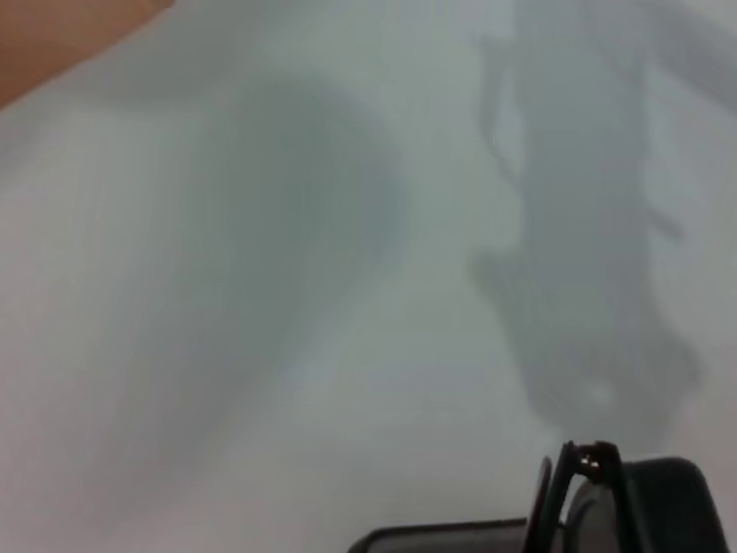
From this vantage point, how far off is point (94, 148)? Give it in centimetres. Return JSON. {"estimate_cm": 28.6}
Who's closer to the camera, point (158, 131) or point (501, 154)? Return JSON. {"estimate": "point (158, 131)"}
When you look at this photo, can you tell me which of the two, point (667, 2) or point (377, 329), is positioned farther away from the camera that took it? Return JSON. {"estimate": "point (667, 2)"}
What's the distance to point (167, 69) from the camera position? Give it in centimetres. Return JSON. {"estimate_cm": 30.8}
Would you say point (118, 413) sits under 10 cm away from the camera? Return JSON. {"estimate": false}
